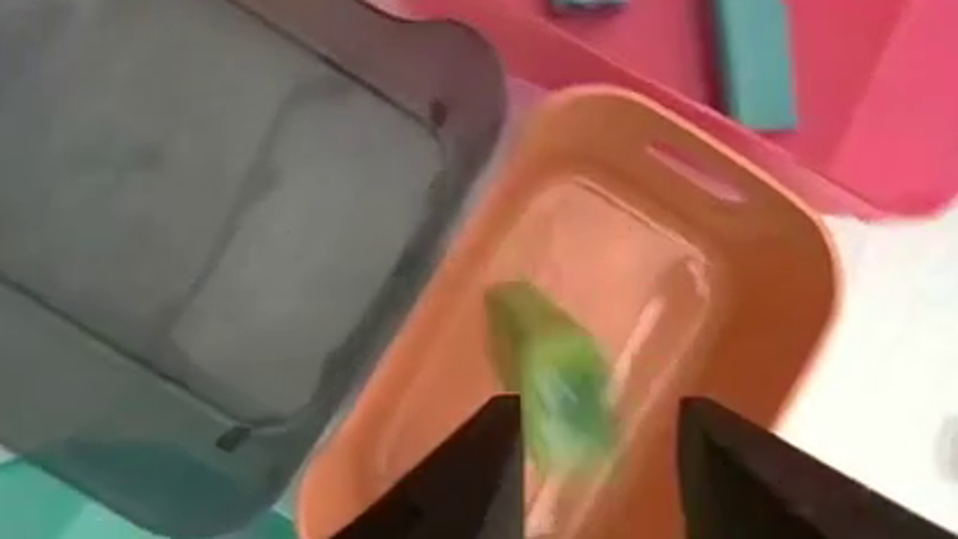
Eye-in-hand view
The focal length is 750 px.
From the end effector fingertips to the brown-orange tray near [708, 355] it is 16.2 centimeters.
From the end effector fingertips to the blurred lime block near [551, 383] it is 13.6 centimeters.
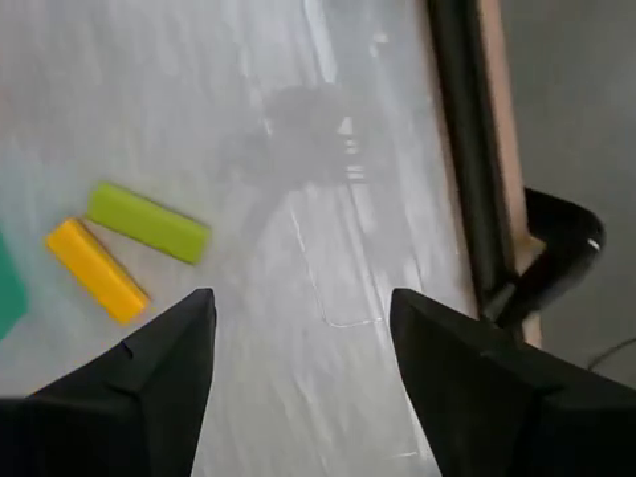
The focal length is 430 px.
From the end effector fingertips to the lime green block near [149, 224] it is 18.3 centimeters.
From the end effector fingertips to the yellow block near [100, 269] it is 20.6 centimeters.
